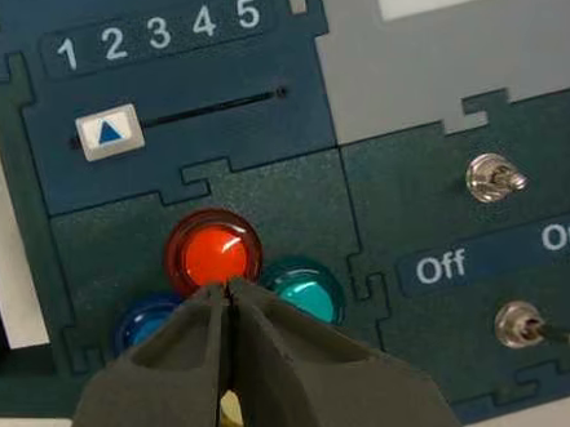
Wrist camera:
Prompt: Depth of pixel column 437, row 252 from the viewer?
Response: 20.6 centimeters.

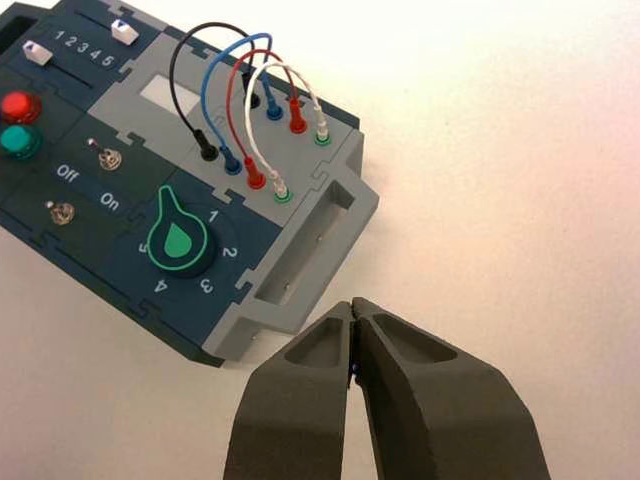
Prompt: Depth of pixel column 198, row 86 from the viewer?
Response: 35.6 centimeters.

